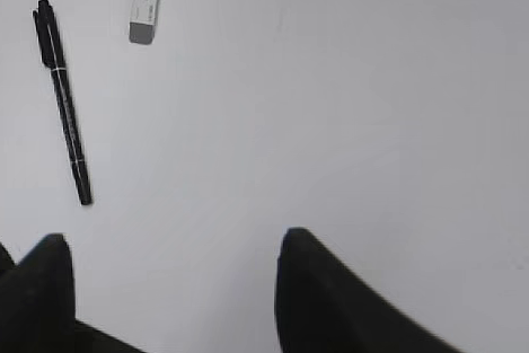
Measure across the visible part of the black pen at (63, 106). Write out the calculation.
Physical size ≈ 13.5 cm
Opposite edges: (41, 1), (85, 204)
Size in pixels = √((85 − 41)² + (204 − 1)²) = 208 px
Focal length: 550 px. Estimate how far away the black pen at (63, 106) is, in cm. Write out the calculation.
Distance = focal length × physical size / size in pixels = 550 × 13.5 / 208 = 35.7 cm
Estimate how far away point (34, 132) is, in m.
0.355
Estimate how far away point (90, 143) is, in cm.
35.7
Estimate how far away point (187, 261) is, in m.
0.348
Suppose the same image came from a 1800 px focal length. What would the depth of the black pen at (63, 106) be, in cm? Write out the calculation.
Distance = focal length × physical size / size in pixels = 1800 × 13.5 / 208 = 116.8 cm
